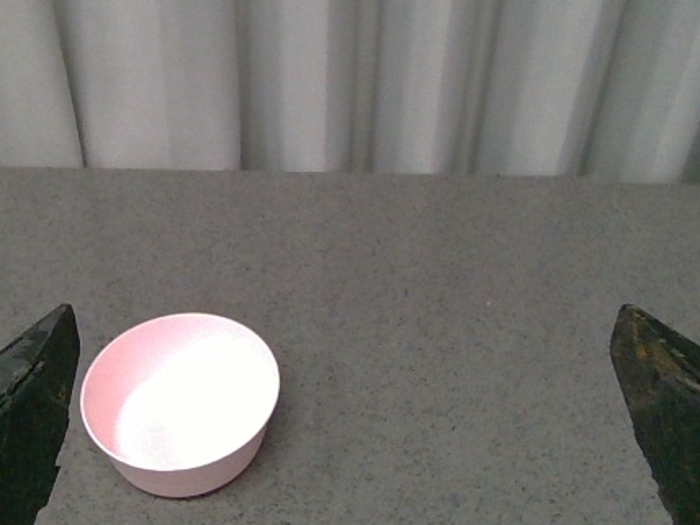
(1) would the bowl seen at (182,391) be more than 0.2 m across
(Y/N)
Solution: N
(2) How far away from the viewer does the bowl seen at (182,391) sit? Give it in metres. A rough figure will do. Just the number.
Solution: 0.45
